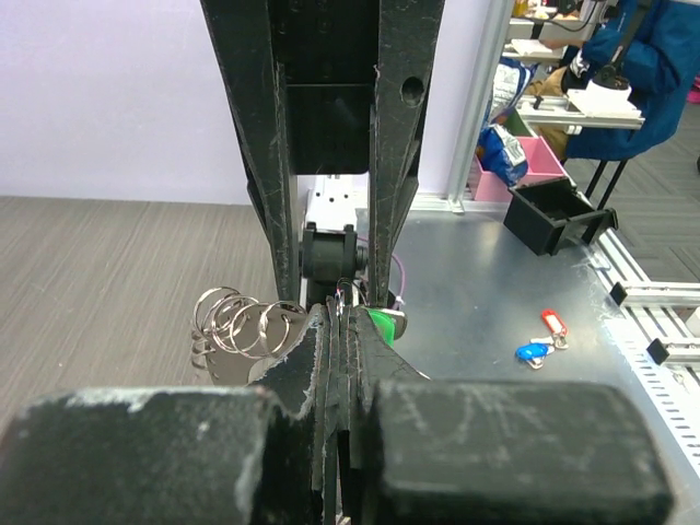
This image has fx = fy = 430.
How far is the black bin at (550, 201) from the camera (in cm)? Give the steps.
Actual span: about 15.6 cm
Opposite edges: (506, 227), (593, 208)
Span in the image = sqrt((593 - 506)^2 + (227 - 208)^2) = 89 px
Distance = focal length * actual span / span in the image = 430 * 15.6 / 89 = 75.4 cm
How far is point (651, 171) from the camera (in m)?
2.62
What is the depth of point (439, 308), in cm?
64.4
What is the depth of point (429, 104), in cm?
75.0
